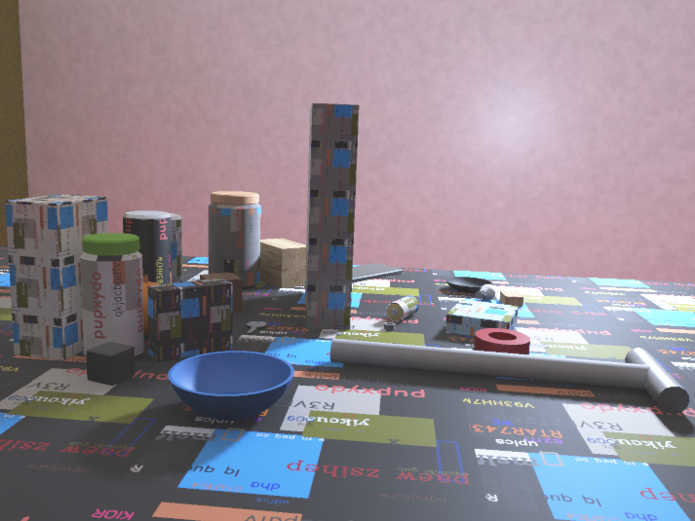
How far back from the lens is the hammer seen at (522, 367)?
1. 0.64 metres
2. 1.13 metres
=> 1. 0.64 metres
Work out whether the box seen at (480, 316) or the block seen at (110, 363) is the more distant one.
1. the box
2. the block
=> 1. the box
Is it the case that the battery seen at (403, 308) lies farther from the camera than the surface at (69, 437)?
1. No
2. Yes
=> 2. Yes
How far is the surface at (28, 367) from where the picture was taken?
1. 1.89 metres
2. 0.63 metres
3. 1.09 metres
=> 2. 0.63 metres
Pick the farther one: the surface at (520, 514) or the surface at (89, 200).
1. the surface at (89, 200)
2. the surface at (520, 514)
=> 1. the surface at (89, 200)
